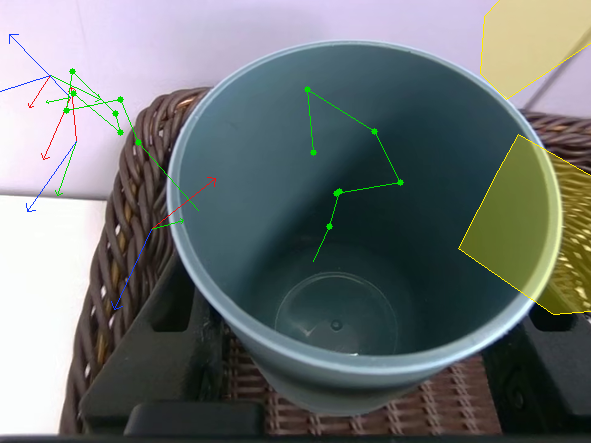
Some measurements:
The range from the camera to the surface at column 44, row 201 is 25.7 centimeters.
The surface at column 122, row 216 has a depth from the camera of 14.6 centimeters.
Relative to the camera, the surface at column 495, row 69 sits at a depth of 17.6 centimeters.
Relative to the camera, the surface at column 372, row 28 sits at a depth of 15.9 centimeters.
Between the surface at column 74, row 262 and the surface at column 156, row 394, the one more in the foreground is the surface at column 156, row 394.
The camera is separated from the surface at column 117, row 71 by 17.7 centimeters.
